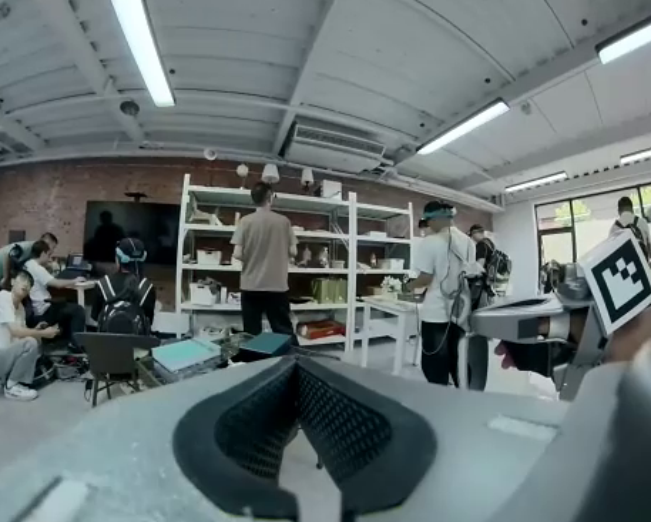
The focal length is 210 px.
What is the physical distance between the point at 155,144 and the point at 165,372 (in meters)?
2.98

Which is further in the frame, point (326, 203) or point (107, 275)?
point (326, 203)

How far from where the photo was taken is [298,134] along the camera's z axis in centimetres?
228.5

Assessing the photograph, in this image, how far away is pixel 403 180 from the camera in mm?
3371

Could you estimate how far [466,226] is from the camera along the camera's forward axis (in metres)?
4.59

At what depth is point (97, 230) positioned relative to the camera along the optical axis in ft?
5.03

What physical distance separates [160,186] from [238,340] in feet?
8.25

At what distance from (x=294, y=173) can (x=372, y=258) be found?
65.28 inches

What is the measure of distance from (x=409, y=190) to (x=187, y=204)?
3.67 meters

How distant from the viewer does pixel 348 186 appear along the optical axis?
10.935 ft

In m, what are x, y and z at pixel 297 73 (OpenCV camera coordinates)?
(-0.206, -1.763, 1.620)

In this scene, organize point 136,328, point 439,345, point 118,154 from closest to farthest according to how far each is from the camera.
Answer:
point 136,328
point 439,345
point 118,154

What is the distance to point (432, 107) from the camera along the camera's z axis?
2.08 meters

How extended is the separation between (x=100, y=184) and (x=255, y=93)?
242.6cm

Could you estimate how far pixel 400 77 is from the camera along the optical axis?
166.9cm

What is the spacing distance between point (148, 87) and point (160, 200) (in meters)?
1.52

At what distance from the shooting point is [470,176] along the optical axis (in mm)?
3858

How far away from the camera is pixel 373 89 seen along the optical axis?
1855 millimetres

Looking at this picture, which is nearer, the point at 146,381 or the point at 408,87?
the point at 146,381

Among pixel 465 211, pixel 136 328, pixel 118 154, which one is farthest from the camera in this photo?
pixel 465 211

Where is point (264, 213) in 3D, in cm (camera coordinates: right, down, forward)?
(-46.8, -37.2, 159.1)

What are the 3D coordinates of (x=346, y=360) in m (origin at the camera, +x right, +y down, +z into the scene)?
(0.259, 1.107, 2.322)

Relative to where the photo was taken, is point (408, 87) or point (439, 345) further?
point (408, 87)
